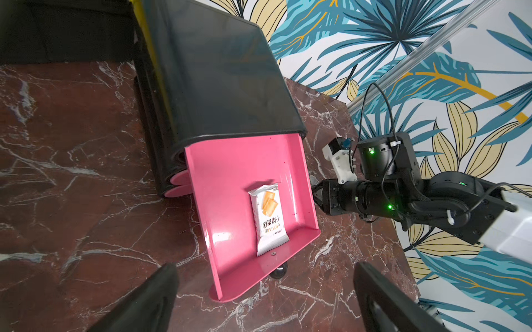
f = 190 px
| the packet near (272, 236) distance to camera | 0.259 metres. |
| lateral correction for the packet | Right. |
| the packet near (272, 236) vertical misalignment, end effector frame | Down by 0.112 metres. |
